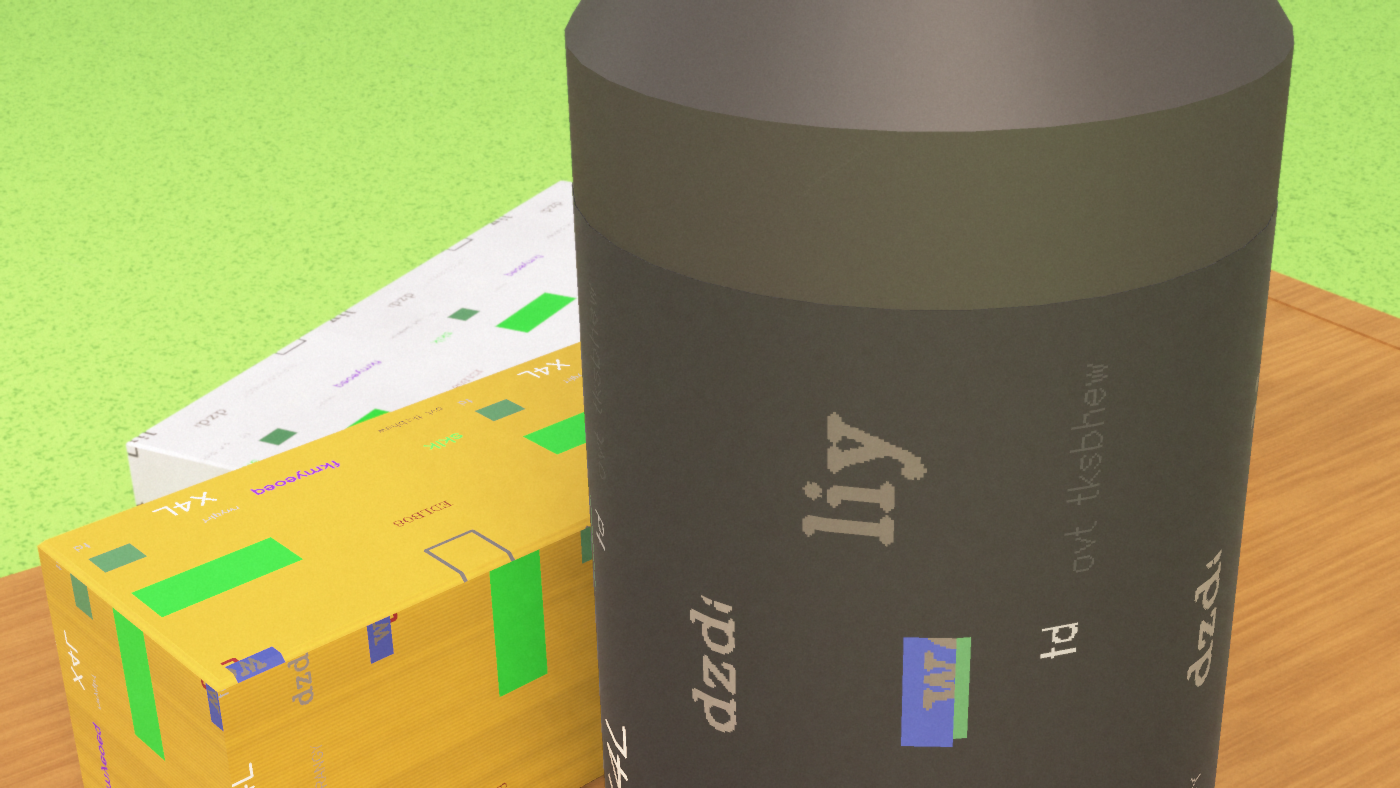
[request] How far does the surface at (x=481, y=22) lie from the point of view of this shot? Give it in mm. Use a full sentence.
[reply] The camera sees the surface at (x=481, y=22) at a depth of 1352 mm.
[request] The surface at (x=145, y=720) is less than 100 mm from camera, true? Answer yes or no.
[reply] no
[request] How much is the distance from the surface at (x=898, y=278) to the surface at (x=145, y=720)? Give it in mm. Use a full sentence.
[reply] The surface at (x=145, y=720) lies at a distance from the surface at (x=898, y=278) of about 114 mm.
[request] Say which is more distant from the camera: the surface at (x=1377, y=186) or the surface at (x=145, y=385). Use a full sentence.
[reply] Comparing how far the surface at (x=1377, y=186) and the surface at (x=145, y=385) are from the camera, the farther is the surface at (x=1377, y=186).
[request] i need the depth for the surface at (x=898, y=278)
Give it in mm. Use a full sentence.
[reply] The distance from the camera to the surface at (x=898, y=278) is 158 mm.
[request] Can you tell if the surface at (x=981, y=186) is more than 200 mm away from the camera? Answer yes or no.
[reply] no
